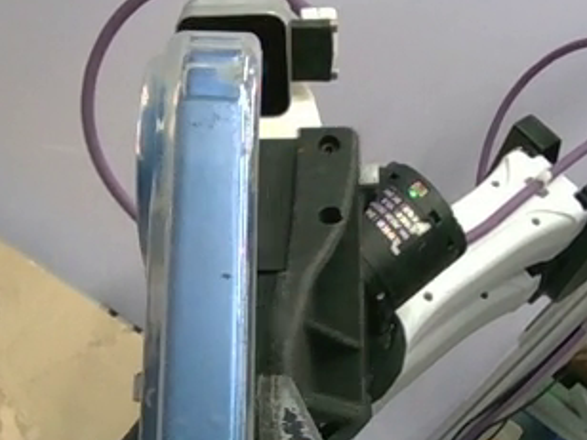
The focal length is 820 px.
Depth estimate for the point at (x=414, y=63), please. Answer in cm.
~74.8 cm
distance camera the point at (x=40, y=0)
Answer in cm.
~73.9 cm
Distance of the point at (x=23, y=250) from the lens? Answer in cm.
~82.5 cm
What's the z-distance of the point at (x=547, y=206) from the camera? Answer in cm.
~50.9 cm
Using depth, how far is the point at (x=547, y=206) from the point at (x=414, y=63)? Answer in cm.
~27.7 cm
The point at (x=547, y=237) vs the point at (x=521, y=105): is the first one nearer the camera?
Yes
